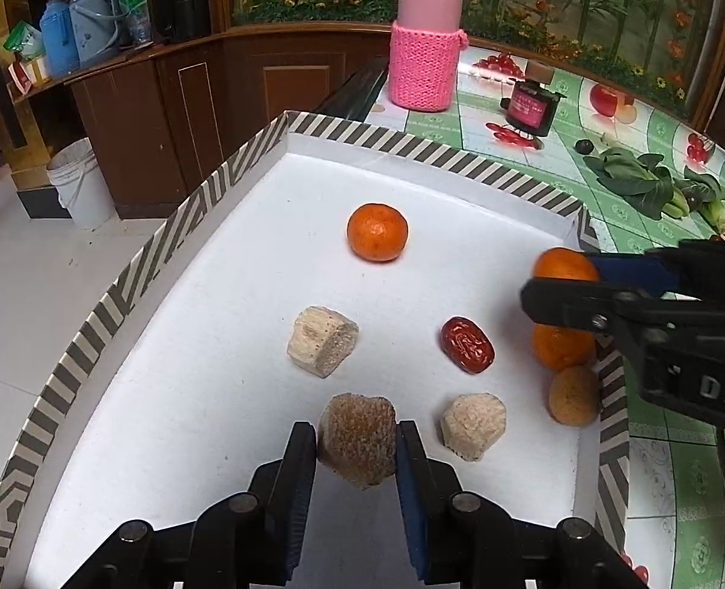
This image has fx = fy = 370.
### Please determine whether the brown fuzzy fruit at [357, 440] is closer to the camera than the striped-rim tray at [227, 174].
Yes.

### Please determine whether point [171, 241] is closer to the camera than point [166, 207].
Yes.

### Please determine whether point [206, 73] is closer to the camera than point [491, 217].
No.

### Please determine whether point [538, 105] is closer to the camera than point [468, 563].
No.

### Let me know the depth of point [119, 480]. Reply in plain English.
That's 112 millimetres.

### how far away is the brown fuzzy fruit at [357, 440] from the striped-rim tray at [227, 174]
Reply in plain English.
They're about 161 millimetres apart.

